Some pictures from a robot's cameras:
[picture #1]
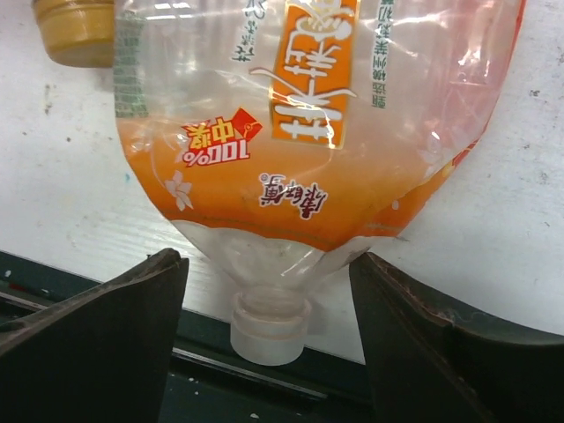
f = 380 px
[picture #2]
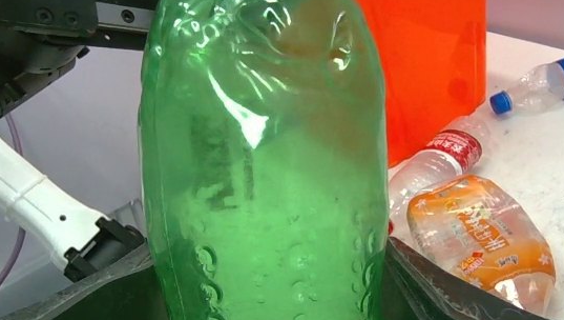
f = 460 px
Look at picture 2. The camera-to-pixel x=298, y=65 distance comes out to 9.2 cm.
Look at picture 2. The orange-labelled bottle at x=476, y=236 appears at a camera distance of 43.7 cm.
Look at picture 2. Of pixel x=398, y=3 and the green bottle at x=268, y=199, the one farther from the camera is pixel x=398, y=3.
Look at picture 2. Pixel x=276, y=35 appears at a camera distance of 9.2 cm.
